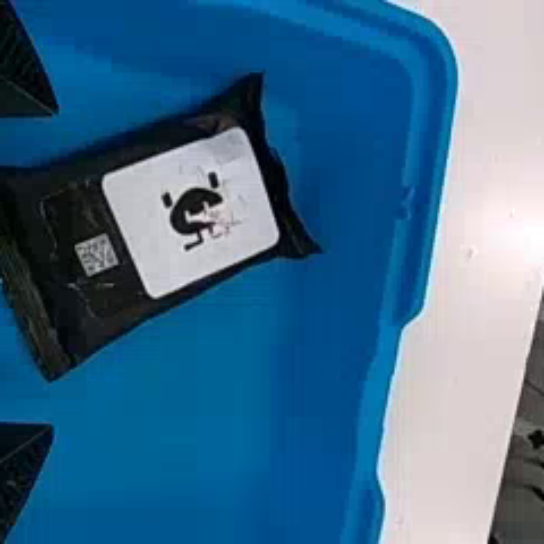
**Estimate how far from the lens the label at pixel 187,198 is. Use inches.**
~8.2 in

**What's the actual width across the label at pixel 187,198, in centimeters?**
~6.5 cm

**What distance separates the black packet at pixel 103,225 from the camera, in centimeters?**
~20.0 cm

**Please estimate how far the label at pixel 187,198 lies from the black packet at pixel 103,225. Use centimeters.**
~3.6 cm

